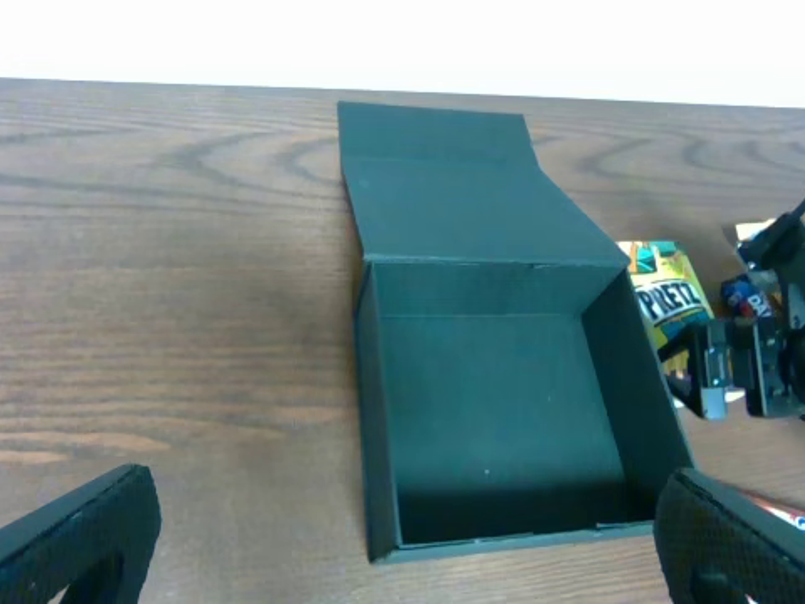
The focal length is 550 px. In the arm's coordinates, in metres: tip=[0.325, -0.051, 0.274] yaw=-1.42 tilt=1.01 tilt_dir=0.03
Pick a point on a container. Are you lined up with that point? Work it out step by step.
Container: at (369, 421)
Going straight down, the gripper lands at: (309, 593)
Offset right in the picture ≈ 0.028 m
Offset up in the picture ≈ 0.101 m
Picture right, in the arm's axes = (cos(yaw), sin(yaw)) = (cos(-1.42), sin(-1.42)) = (0.150, -0.989)
Picture up, in the arm's axes = (-sin(yaw), cos(yaw)) = (0.989, 0.150)
Move = offset right · picture right + offset up · picture up = 0.028 · (0.150, -0.989) + 0.101 · (0.989, 0.150) = (0.104, -0.013) m
Goal = tip + move = (0.325, -0.051) + (0.104, -0.013) = (0.429, -0.064) m
Length of the move = √(0.104² + (-0.013)²) = 0.105 m
Lined up (within 0.02 m)? 0.105 ≥ 0.02, so no
